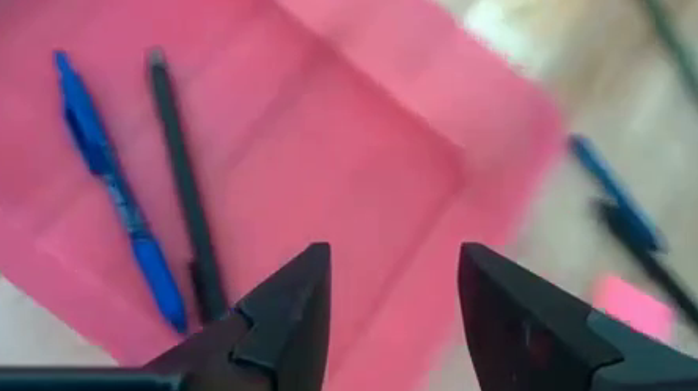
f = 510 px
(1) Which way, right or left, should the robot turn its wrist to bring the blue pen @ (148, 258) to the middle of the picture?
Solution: Left
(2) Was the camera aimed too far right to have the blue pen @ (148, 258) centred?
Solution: Yes
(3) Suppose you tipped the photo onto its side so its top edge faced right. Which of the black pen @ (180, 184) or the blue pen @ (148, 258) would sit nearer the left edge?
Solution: The blue pen
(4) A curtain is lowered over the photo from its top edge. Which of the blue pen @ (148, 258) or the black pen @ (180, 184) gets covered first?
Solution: The black pen
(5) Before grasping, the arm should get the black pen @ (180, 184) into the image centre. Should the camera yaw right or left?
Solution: Left
